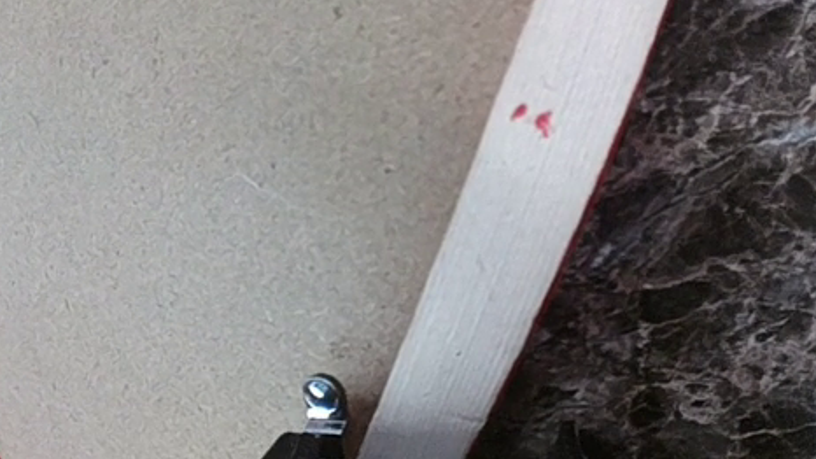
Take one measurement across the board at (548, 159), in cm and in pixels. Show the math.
Real span ≈ 1.5 cm
Edge pixels: (483, 134), (598, 178)
Span in pixels = √((598 − 483)² + (178 − 134)²) = 123 px
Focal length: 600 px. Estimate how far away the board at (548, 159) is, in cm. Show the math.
Depth = focal length × real span ÷ span in pixels = 600 × 1.5 ÷ 123 = 7.3 cm
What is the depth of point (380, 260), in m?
0.096
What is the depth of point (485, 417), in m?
0.081
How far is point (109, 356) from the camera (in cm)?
12.0
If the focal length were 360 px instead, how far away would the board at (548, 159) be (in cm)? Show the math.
Depth = focal length × real span ÷ span in pixels = 360 × 1.5 ÷ 123 = 4.4 cm
